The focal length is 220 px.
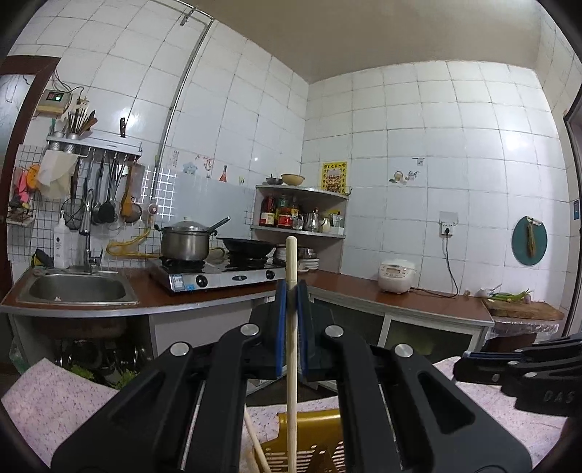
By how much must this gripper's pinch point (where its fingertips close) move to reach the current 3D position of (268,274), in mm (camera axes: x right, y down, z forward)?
(-117, 192, 1053)

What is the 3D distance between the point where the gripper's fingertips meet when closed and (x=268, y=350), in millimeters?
61

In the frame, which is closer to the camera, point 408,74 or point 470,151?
point 470,151

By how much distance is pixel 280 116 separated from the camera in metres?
1.85

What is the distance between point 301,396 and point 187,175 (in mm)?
1574

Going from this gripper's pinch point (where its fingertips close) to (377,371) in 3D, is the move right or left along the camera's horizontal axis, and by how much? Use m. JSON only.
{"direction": "right", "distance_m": 0.030}

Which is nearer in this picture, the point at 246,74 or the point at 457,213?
the point at 457,213

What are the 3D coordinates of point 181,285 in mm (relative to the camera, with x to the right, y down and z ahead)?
(-424, 206, 783)

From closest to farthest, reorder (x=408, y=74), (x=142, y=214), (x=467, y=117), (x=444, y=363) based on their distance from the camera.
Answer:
1. (x=444, y=363)
2. (x=142, y=214)
3. (x=467, y=117)
4. (x=408, y=74)

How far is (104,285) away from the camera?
26.63 inches

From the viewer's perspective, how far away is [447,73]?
3.940ft

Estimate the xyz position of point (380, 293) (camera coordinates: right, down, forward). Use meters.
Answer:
(0.544, 0.367, 1.249)

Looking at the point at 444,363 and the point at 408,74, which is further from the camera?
the point at 408,74

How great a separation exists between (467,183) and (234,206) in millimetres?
1706

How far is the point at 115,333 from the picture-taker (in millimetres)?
581

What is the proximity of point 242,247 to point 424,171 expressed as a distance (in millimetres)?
1371

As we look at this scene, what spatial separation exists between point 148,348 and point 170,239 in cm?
48.3

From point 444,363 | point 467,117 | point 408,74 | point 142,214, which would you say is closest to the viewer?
point 444,363

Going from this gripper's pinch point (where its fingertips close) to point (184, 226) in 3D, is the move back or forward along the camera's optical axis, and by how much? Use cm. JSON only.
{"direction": "forward", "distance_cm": 78.5}

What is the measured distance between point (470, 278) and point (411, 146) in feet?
3.52

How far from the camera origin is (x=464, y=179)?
1.21 m

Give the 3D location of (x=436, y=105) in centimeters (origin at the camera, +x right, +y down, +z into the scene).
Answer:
(117.6, -102.2, 131.1)

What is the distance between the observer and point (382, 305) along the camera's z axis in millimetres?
1013

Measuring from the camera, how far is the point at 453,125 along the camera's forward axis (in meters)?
1.24

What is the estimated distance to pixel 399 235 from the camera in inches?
59.55

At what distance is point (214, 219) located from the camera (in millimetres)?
1462

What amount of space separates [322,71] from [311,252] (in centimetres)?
183.8
